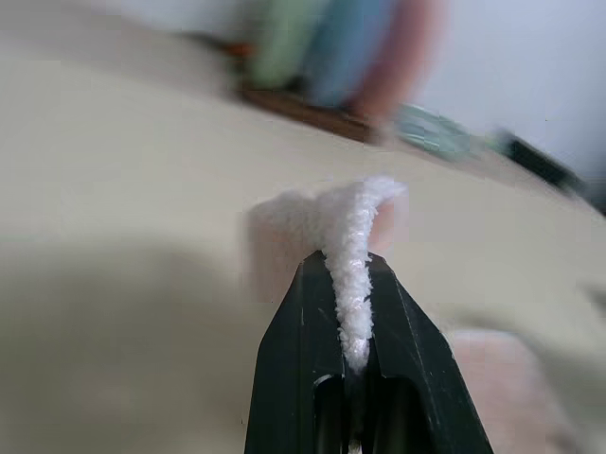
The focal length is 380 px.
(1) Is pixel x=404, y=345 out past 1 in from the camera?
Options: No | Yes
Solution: Yes
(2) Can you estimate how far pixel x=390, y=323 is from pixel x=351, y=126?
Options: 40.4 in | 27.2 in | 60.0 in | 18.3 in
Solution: 18.3 in
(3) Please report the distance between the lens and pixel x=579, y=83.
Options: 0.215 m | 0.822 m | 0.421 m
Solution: 0.822 m
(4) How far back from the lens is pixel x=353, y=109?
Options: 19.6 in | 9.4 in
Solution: 19.6 in
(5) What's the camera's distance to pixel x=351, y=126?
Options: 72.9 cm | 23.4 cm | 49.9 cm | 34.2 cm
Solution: 49.9 cm
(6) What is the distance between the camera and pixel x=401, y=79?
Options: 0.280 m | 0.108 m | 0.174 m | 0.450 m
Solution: 0.450 m
